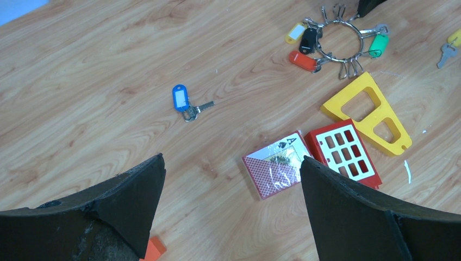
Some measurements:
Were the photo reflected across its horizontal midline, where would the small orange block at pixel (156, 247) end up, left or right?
left
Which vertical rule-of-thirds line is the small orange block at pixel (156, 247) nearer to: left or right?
left
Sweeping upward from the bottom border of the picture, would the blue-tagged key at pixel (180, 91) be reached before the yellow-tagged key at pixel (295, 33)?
yes
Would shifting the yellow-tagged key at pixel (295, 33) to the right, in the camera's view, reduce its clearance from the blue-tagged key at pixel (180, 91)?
no
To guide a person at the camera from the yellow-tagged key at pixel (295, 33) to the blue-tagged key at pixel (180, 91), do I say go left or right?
left
